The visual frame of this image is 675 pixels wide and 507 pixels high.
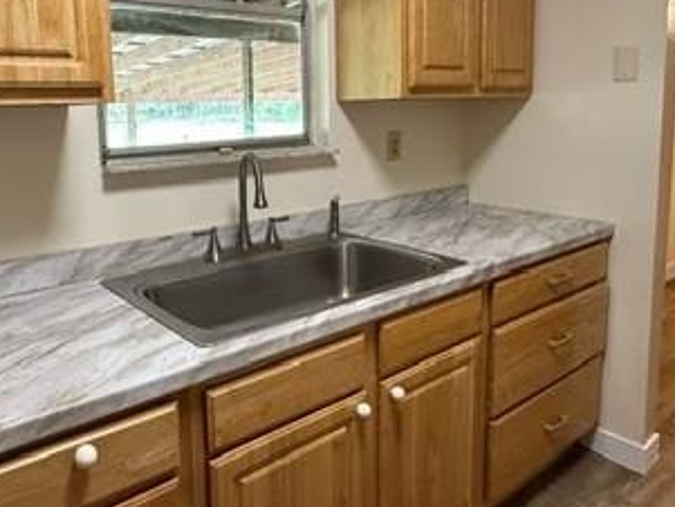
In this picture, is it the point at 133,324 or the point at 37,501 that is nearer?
the point at 37,501

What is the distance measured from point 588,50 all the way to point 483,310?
1.13 m

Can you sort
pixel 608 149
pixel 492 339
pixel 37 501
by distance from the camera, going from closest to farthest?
1. pixel 37 501
2. pixel 492 339
3. pixel 608 149

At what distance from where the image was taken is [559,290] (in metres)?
2.00

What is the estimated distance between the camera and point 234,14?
5.94 ft

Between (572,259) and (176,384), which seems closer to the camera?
(176,384)

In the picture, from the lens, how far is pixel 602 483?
2288 mm

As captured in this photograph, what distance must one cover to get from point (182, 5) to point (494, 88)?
1168 mm

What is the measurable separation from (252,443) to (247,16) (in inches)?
51.6

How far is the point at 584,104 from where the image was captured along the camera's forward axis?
220 centimetres

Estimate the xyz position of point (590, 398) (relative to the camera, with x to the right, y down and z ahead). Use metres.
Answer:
(0.94, 0.52, 2.33)

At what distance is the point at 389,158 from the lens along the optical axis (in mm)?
2307

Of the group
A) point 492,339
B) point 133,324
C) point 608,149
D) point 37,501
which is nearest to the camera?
point 37,501

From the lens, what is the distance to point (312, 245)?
6.36 ft

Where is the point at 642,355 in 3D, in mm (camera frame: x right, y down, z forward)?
(1100, 349, 2260)

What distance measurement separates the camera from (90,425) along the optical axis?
3.26ft

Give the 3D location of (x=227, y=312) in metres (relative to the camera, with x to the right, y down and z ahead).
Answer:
(-0.32, 0.16, 1.73)

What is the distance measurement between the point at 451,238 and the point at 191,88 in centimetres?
99

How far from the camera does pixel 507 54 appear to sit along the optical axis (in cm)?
218

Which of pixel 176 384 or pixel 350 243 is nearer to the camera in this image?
pixel 176 384

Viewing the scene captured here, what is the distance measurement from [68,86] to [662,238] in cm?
201

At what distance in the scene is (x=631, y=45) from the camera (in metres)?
2.03

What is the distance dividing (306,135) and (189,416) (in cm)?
121
